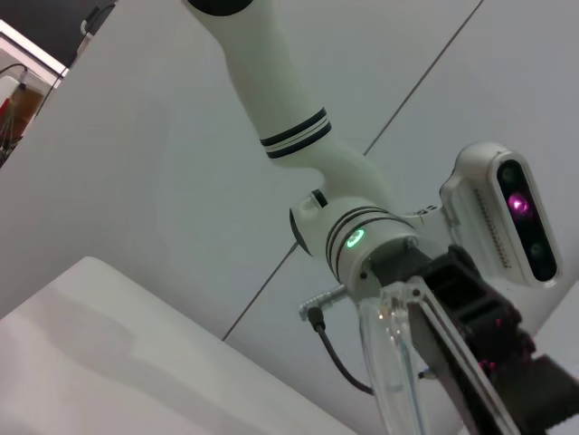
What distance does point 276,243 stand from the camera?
2.562 feet

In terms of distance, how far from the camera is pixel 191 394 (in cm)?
59.1

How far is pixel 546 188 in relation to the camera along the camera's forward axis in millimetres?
799

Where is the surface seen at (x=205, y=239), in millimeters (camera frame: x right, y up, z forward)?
(-127, -29, 773)

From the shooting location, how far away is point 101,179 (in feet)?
2.462

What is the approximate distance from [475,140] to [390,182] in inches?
5.23

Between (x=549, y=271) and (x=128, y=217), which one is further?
(x=128, y=217)

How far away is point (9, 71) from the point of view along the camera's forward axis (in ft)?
5.489

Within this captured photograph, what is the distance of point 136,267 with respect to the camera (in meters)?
0.772

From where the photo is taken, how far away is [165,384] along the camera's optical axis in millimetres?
569

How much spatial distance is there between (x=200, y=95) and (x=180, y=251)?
0.217 m

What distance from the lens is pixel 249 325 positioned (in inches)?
31.40

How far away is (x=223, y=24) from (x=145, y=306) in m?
0.444

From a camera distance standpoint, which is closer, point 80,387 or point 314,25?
point 80,387

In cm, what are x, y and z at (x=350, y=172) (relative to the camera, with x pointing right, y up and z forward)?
(4.3, 3.7, 43.2)

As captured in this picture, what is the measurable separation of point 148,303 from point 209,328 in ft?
0.349

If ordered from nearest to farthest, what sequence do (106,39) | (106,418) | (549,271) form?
(549,271) → (106,418) → (106,39)
